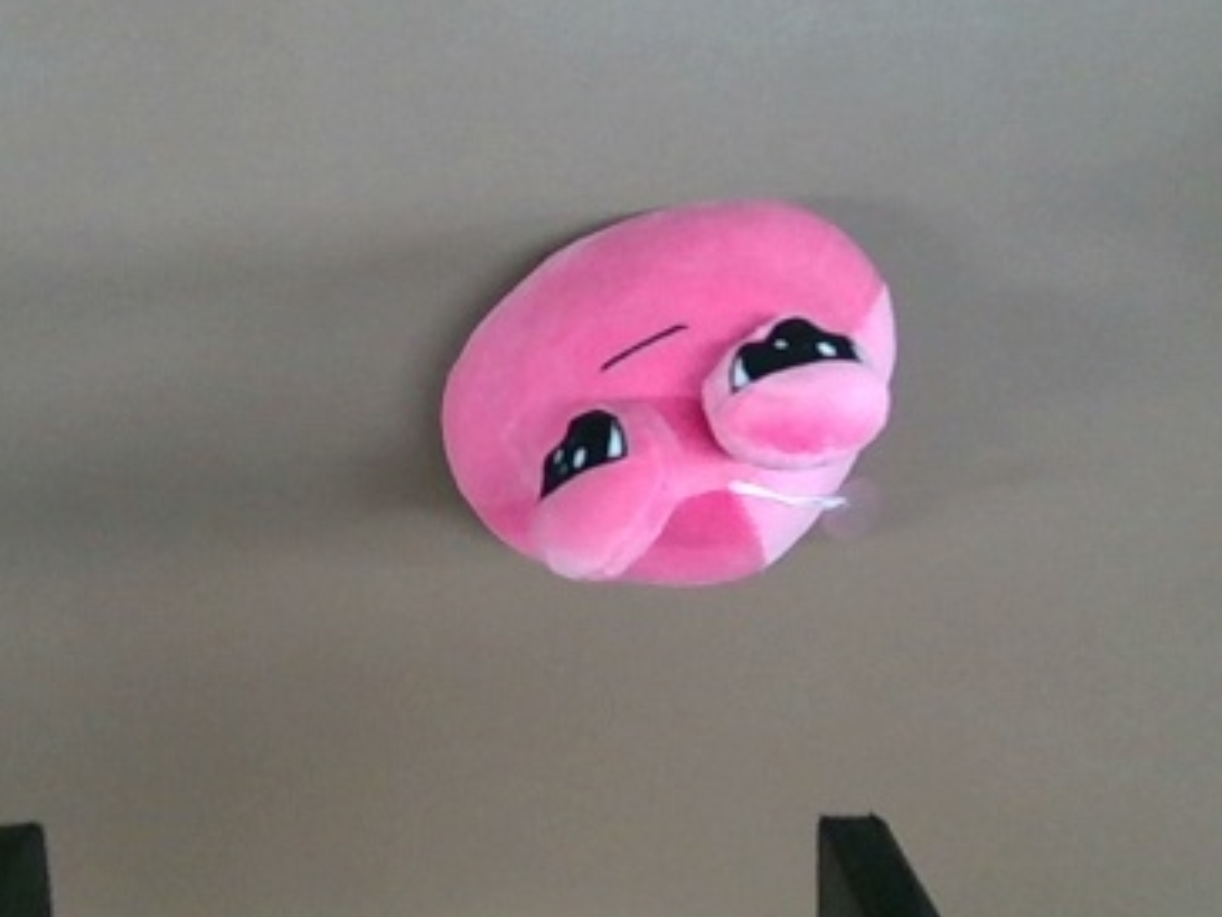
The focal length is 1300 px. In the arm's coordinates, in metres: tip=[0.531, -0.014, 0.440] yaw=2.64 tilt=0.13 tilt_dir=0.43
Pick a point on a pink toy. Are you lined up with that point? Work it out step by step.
Pink toy: pixel (666, 401)
Where the gripper would land: (553, 328)
Offset right in the picture ≈ 0.041 m
Offset up in the picture ≈ -0.016 m
Picture right, in the arm's axes = (cos(yaw), sin(yaw)) = (cos(2.64), sin(2.64)) = (-0.877, 0.481)
Picture up, in the arm's axes = (-sin(yaw), cos(yaw)) = (-0.481, -0.877)
Move = offset right × picture right + offset up × picture up = 0.041 × (-0.877, 0.481) + (-0.016) × (-0.481, -0.877) = (-0.028, 0.034) m
Target = tip + move = (0.531, -0.014) + (-0.028, 0.034) = (0.503, 0.020) m
Distance to move = √((-0.028)² + 0.034²) = 0.044 m
Lined up (within 0.02 m)? 0.044 ≥ 0.02, so no
